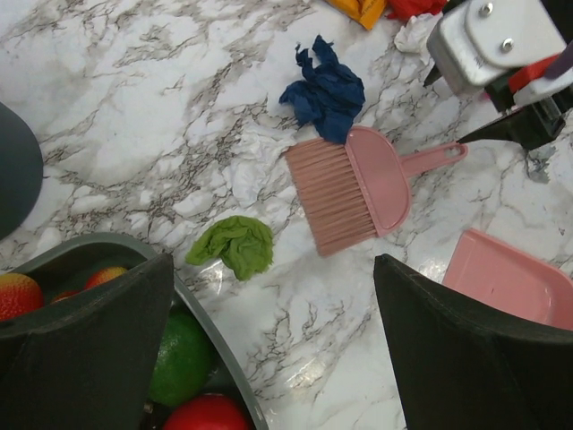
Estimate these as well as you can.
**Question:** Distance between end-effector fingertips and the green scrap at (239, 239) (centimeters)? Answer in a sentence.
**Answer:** From the fingertips, the distance to the green scrap at (239, 239) comes to 19.0 centimeters.

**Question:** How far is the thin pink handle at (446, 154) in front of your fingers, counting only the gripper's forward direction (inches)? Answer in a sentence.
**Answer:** The fingertips would draw even with the thin pink handle at (446, 154) after a forward move of 8.7 inches.

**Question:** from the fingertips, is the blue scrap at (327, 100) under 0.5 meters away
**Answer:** yep

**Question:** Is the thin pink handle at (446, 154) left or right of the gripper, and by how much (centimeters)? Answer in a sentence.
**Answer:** To be in line with the thin pink handle at (446, 154), the fingertips should slide 18.0 centimeters right.

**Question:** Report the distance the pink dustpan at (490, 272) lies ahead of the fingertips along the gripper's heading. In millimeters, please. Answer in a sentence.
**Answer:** Projected onto the approach axis, the distance from the fingertips to the pink dustpan at (490, 272) comes to 110 millimeters.

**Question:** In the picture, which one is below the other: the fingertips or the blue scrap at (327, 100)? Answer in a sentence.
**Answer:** The fingertips appear below the blue scrap at (327, 100) in the picture.

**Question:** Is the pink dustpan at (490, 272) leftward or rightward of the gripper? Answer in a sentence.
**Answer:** Aligning the TCP with the pink dustpan at (490, 272) requires a shift to the right.

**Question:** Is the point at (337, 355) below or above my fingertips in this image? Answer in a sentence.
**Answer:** The point at (337, 355) appears below the fingertips in the image.

